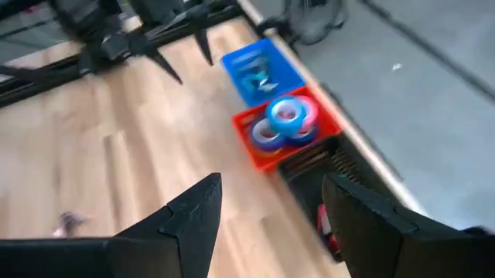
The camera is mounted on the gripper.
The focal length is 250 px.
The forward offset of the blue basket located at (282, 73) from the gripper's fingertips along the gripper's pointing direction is 43.4 cm.
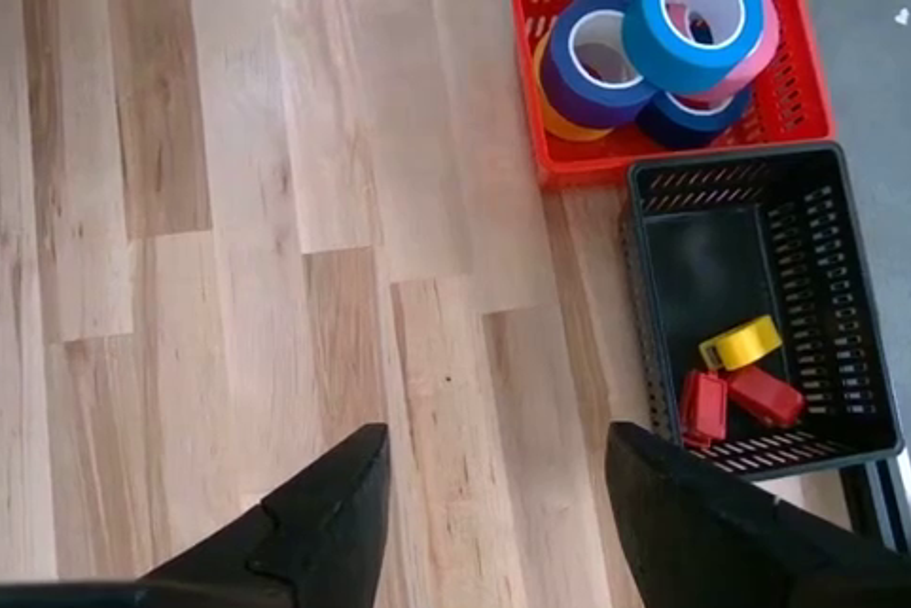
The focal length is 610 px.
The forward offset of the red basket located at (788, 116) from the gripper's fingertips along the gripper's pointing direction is 24.8 cm.
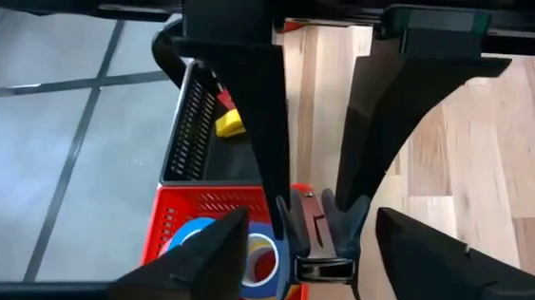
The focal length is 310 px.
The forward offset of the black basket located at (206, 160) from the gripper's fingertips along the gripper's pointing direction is 24.3 cm.
